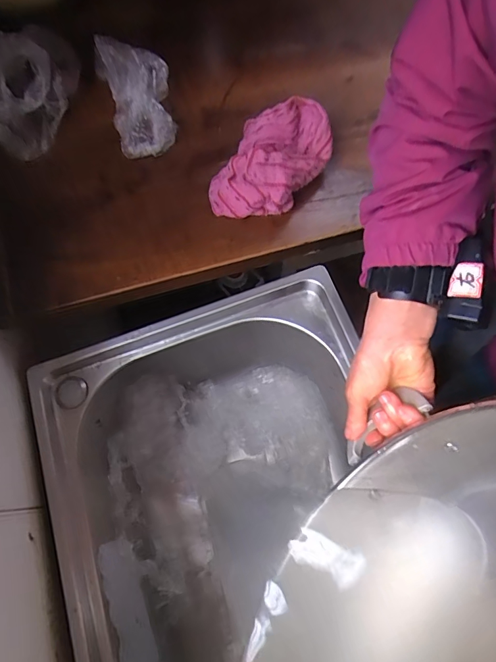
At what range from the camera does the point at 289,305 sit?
1.693ft

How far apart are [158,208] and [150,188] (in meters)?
0.026

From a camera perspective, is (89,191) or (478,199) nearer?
(478,199)

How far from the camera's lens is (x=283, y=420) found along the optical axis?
646 mm

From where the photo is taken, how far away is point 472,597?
1.110 feet

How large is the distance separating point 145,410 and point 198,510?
18.1cm

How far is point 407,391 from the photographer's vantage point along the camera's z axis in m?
0.373

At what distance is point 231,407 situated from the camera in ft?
2.109

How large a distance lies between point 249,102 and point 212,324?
12.31 inches

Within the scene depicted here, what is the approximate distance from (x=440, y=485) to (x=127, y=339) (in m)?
0.360

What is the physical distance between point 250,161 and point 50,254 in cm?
25.0

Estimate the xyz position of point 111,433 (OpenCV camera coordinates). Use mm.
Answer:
(-179, 135, 557)

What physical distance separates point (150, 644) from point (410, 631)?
0.302m

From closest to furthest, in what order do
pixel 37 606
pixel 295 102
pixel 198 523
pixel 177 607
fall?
pixel 37 606 → pixel 295 102 → pixel 177 607 → pixel 198 523

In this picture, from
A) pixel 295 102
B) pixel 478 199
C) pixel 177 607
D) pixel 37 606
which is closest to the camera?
pixel 478 199

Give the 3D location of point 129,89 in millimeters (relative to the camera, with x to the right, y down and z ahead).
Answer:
(-140, -285, 503)

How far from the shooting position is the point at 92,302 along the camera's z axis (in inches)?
18.58

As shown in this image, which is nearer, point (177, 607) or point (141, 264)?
point (141, 264)

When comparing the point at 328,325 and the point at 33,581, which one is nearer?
the point at 33,581

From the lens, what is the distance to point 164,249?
0.494 metres

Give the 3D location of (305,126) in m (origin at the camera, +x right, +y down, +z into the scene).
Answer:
(0.067, -0.237, 0.492)

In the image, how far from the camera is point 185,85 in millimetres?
632

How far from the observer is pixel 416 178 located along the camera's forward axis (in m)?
0.334
